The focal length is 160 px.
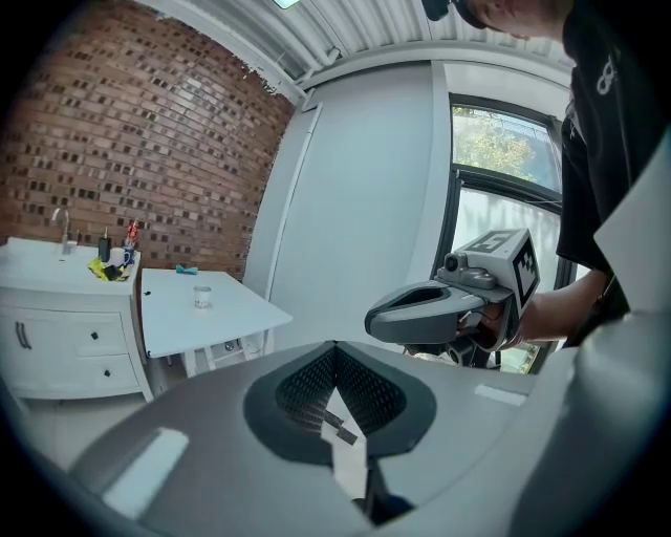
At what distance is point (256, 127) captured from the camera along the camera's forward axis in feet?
3.306

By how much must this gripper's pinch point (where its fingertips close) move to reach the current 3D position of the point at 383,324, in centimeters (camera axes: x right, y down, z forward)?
(3.1, -0.4, 1.3)

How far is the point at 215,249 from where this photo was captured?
1.067 metres

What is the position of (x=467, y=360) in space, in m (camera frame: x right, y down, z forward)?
(0.144, 0.105, 0.128)

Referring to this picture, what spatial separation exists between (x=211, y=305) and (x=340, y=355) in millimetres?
751

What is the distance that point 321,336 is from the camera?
0.910 m

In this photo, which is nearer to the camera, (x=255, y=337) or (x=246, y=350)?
(x=246, y=350)

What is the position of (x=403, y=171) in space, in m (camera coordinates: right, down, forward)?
(0.358, -0.499, 0.737)

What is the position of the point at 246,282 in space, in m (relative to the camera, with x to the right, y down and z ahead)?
(-0.793, 0.159, 1.304)

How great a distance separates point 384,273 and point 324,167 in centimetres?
81.3

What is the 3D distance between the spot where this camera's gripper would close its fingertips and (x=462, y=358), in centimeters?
13.8

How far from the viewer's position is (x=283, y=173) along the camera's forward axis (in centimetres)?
118.5

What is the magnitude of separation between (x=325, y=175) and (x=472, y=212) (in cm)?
96.3

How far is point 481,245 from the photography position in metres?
0.145

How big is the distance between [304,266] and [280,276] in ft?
0.752

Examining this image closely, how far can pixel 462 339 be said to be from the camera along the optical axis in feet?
0.448

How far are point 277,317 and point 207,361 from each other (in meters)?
0.360

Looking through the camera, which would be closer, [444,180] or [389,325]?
[389,325]

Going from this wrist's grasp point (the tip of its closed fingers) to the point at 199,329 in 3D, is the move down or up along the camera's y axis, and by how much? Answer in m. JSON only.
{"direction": "down", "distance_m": 0.166}

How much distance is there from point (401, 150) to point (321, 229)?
0.660 meters

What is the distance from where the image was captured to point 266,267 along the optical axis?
117.8 cm

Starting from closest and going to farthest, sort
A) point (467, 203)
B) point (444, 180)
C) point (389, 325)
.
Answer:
1. point (389, 325)
2. point (444, 180)
3. point (467, 203)

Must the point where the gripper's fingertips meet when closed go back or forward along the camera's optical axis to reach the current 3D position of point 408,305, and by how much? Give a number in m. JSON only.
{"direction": "forward", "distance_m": 0.023}

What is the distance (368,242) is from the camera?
2.668 feet

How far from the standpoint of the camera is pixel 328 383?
0.298 feet

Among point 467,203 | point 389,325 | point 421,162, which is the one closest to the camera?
point 389,325

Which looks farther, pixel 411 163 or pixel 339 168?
pixel 339 168
